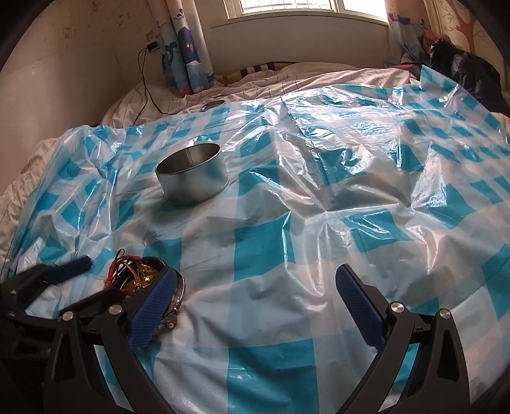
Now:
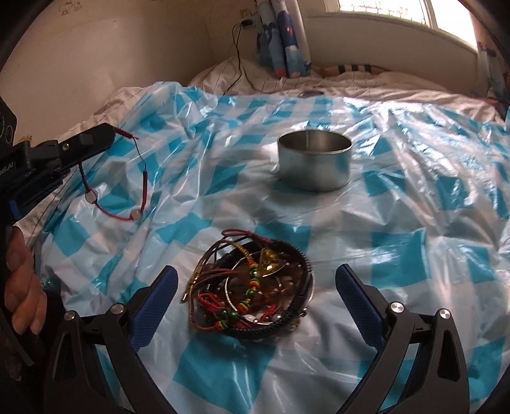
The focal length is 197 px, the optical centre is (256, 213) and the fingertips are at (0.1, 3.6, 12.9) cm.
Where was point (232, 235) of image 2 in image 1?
[120, 261]
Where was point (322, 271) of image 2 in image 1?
[192, 274]
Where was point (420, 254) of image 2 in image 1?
[280, 239]
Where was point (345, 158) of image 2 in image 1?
[215, 166]
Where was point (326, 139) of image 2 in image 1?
[200, 152]
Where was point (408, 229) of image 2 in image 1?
[273, 217]
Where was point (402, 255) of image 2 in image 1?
[264, 244]
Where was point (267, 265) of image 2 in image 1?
[145, 278]
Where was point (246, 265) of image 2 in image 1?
[132, 282]
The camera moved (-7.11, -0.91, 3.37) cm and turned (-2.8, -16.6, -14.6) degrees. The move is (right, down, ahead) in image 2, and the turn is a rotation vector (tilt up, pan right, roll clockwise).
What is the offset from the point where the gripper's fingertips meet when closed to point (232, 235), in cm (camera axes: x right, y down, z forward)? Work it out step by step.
Match in image 1: (120, 261)
Lens distortion: too large to triangulate
Depth ~ 16.2 cm
Right of the camera = (x - centre x) * depth / focal length = (232 - 256) * 16.2 / 197 = -2.0 cm
Down from the camera = (y - centre y) * depth / focal length = (235 - 213) * 16.2 / 197 = 1.8 cm
From the fingertips = (right, down, depth) - fingertips = (-2.0, 1.8, 16.2) - (0.1, 3.6, 12.9) = (-2.1, -1.8, 3.3) cm
Between the fingers? no
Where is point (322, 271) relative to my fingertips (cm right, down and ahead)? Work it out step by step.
Match in image 1: (192, 274)
Lens distortion: too large to triangulate
Depth ~ 14.6 cm
Right of the camera ~ 5.3 cm
Down from the camera ~ 4.6 cm
From the fingertips = (right, down, depth) - fingertips = (5.3, 4.6, 14.6) - (0.1, 3.6, 12.9) = (5.2, 1.0, 1.7) cm
Between the fingers? no
